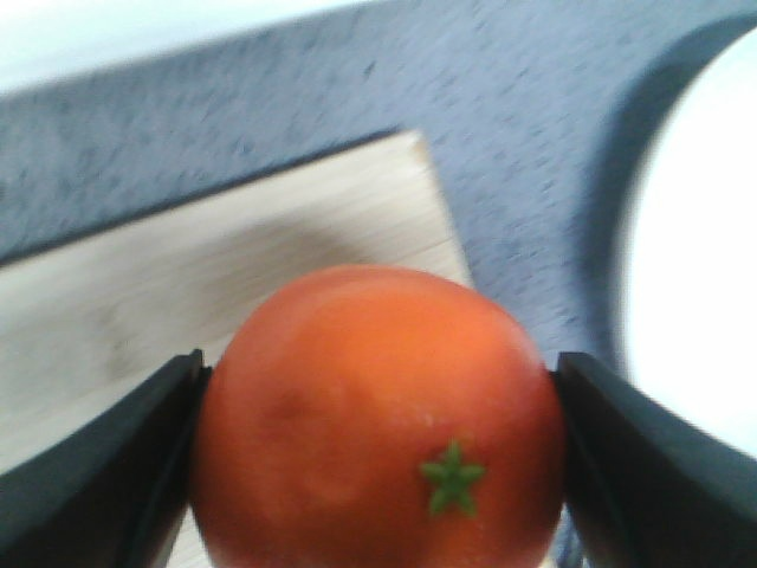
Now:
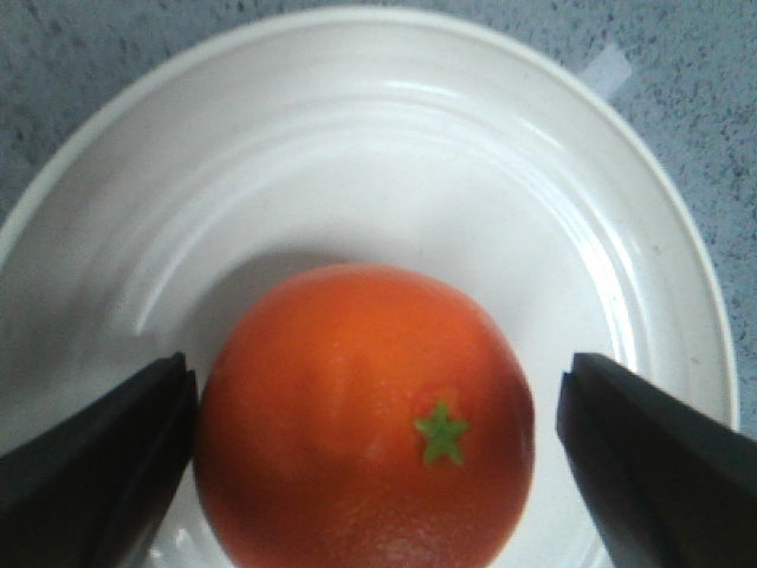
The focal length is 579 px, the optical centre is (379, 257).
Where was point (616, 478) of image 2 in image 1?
on the gripper
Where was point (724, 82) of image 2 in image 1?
out of view
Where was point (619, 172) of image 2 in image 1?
out of view
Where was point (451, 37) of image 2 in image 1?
out of view
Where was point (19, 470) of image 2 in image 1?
on the gripper
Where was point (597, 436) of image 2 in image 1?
on the gripper
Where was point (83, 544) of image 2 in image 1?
on the gripper
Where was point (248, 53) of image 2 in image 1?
out of view
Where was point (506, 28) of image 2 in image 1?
out of view
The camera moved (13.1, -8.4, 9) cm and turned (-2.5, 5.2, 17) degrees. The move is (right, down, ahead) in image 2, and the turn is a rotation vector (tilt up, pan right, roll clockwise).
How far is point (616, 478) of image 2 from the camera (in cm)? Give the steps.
Match in image 1: it moves with the camera, so can't triangulate
Depth: about 9.0 cm
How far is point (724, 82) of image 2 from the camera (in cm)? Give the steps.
Match in image 1: out of view, so can't triangulate
Depth: about 22.6 cm
